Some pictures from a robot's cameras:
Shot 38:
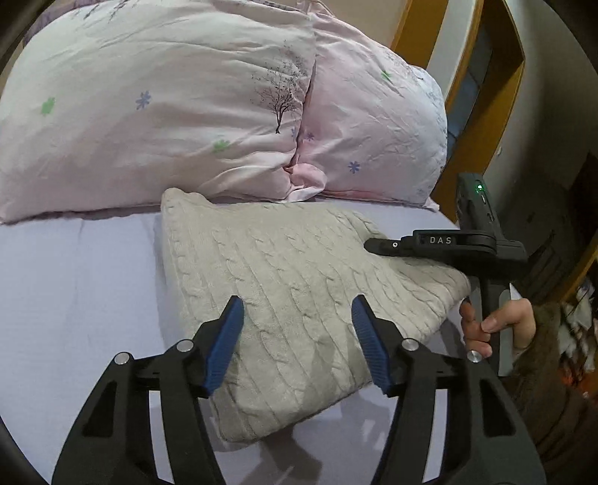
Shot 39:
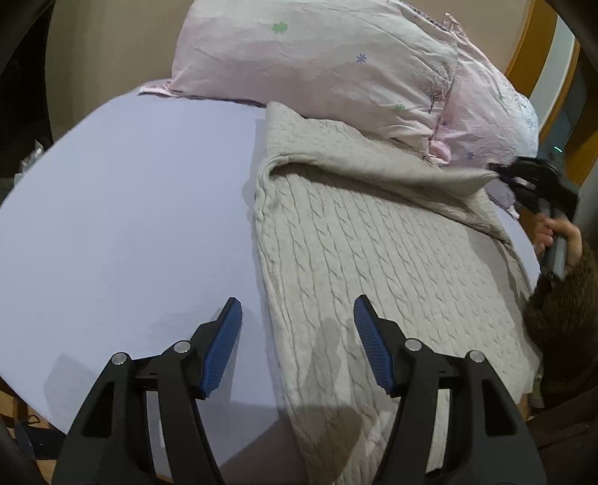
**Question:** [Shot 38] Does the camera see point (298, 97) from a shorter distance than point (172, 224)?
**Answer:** nope

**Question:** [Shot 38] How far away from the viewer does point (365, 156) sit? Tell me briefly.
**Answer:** 345 mm.

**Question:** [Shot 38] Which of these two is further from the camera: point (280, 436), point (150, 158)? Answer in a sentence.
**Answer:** Point (150, 158) is the farther one.

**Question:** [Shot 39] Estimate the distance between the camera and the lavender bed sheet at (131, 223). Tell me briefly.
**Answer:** Estimated at 132 mm.

